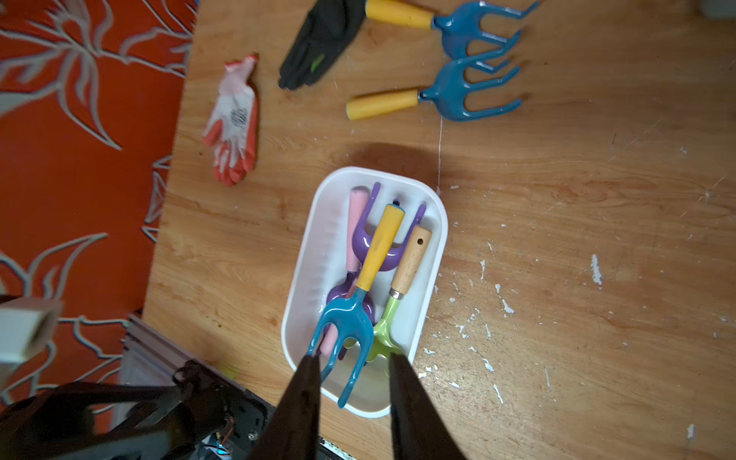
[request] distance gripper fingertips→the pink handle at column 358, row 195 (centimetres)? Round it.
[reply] 27 cm
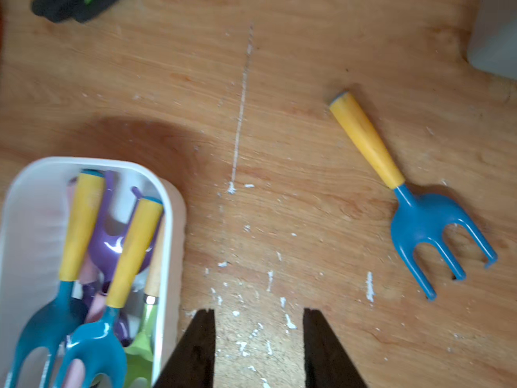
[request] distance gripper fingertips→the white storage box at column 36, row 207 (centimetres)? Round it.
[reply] 30 cm
